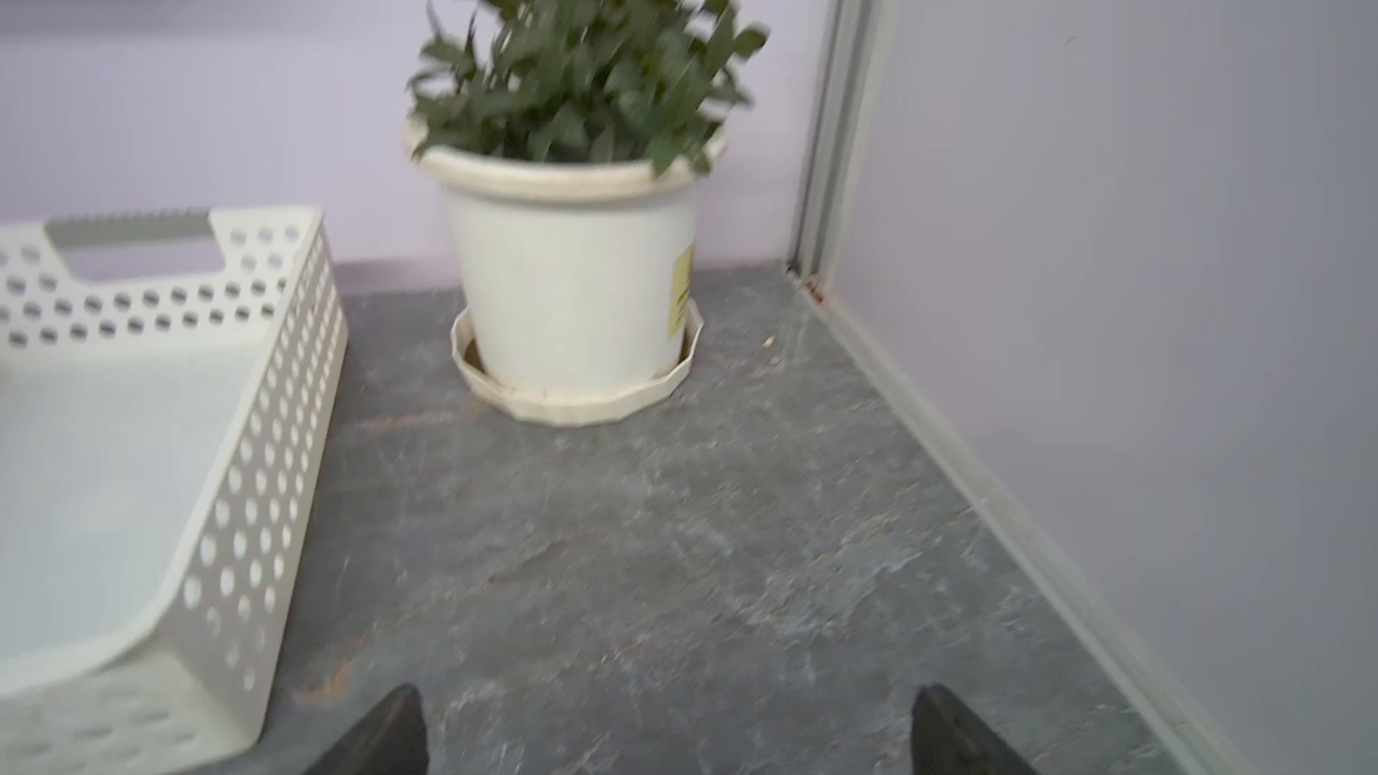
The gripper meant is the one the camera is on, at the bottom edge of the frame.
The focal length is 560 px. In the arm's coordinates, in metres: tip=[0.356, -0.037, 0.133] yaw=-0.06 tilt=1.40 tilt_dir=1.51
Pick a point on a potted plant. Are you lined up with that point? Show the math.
Potted plant: pixel (577, 202)
Where the gripper would land, going straight down: below the picture
Error right in the picture ≈ -0.039 m
Error up in the picture ≈ 0.193 m
Picture right, in the arm's axes = (cos(yaw), sin(yaw)) = (cos(-0.06), sin(-0.06)) = (0.998, -0.060)
Picture up, in the arm's axes = (-sin(yaw), cos(yaw)) = (0.060, 0.998)
Move = error right × picture right + error up × picture up = -0.039 × (0.998, -0.060) + 0.193 × (0.060, 0.998) = (-0.027, 0.195) m
New position = tip + move = (0.356, -0.037) + (-0.027, 0.195) = (0.329, 0.158) m
Distance to move = √((-0.027)² + 0.195²) = 0.197 m
Lined up (within 0.02 m)? 0.197 ≥ 0.02, so no
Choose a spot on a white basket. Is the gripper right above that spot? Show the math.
White basket: pixel (266, 456)
Where the gripper would land, going straight down: below the picture
Error right in the picture ≈ -0.159 m
Error up in the picture ≈ 0.119 m
Picture right, in the arm's axes = (cos(yaw), sin(yaw)) = (cos(-0.06), sin(-0.06)) = (0.998, -0.060)
Picture up, in the arm's axes = (-sin(yaw), cos(yaw)) = (0.060, 0.998)
Move = error right × picture right + error up × picture up = -0.159 × (0.998, -0.060) + 0.119 × (0.060, 0.998) = (-0.152, 0.128) m
New position = tip + move = (0.356, -0.037) + (-0.152, 0.128) = (0.204, 0.091) m
Distance to move = √((-0.152)² + 0.128²) = 0.199 m
Lined up (within 0.02 m)? 0.199 ≥ 0.02, so no
